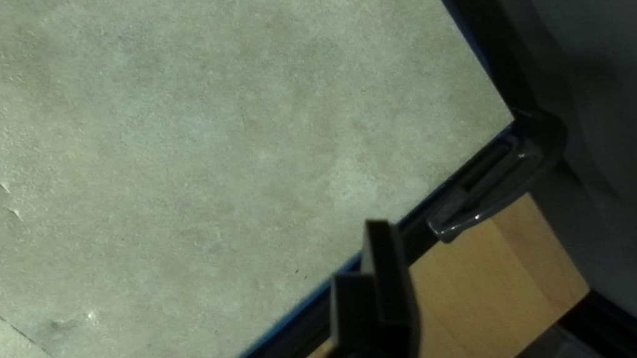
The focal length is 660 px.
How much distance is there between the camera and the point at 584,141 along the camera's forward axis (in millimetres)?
528

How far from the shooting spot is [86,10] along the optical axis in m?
0.334

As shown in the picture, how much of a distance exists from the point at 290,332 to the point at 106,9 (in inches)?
8.51

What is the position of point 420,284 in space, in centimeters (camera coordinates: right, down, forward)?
(6.8, 7.2, 44.7)

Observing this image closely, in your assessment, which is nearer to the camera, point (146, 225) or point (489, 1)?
point (146, 225)

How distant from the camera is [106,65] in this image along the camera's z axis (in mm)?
344

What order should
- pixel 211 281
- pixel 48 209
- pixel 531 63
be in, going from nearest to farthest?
pixel 48 209, pixel 211 281, pixel 531 63

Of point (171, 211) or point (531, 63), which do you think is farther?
point (531, 63)

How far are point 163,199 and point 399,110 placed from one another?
0.488ft

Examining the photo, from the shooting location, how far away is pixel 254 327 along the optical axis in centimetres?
41.4

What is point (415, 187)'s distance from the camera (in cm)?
42.2

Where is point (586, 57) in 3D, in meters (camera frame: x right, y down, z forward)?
(0.177, -0.080, 0.454)

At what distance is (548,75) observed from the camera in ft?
1.658

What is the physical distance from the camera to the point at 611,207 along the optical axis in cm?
56.7

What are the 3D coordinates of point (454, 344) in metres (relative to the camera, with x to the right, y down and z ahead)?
(0.097, 0.119, 0.473)

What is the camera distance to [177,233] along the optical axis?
38.1 cm

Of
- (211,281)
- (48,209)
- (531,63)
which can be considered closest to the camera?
(48,209)

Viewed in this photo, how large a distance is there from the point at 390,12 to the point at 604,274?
420 millimetres

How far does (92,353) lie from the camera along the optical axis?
15.19 inches

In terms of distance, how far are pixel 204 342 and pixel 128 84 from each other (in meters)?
0.164

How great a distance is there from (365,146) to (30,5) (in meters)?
0.196

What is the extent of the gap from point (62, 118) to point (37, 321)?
118 mm

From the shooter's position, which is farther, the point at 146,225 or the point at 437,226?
the point at 437,226
